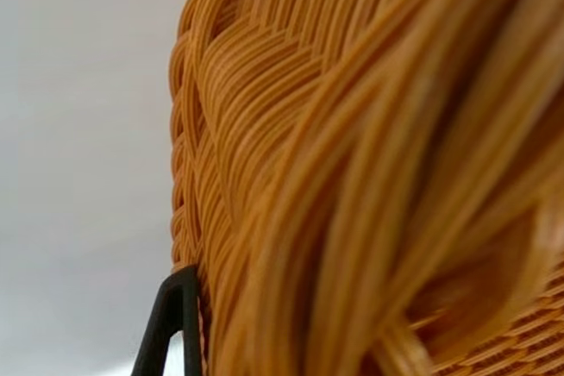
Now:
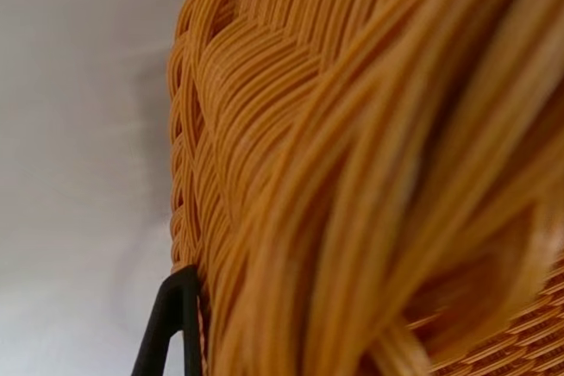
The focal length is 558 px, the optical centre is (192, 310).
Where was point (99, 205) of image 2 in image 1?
[120, 154]
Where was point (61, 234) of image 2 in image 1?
[95, 174]
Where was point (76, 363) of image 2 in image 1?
[107, 292]
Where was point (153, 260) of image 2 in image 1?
[161, 205]
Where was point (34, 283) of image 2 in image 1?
[76, 213]
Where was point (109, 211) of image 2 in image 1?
[127, 159]
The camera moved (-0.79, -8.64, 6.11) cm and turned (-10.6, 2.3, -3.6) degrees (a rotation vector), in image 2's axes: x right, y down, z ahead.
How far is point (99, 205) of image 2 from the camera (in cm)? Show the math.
In image 1: (120, 154)
Lens distortion: small
Without the rotation = (120, 154) rotated by (10.6, -2.3, 3.6) degrees = (105, 28)
Parallax in y = 28 - 205 = -177 px
Pixels from centre = 28 - 310 = -282 px
Depth = (focal length · move down - pixels from centre · move ahead) / parallax = (558 · (-8.64) - (-282) · 6.11) / (-177) = (-4821.12 - (-1723.02)) / (-177) = -3098.1 / (-177) = 17.5 cm
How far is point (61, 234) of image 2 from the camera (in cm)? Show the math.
In image 1: (95, 174)
Lens distortion: small
Without the rotation = (95, 174) rotated by (10.6, -2.3, 3.6) degrees = (77, 49)
Parallax in y = 49 - 234 = -185 px
Pixels from centre = 49 - 310 = -261 px
Depth = (focal length · move down - pixels from centre · move ahead) / parallax = (558 · (-8.64) - (-261) · 6.11) / (-185) = (-4821.12 - (-1594.71)) / (-185) = -3226.41 / (-185) = 17.4 cm
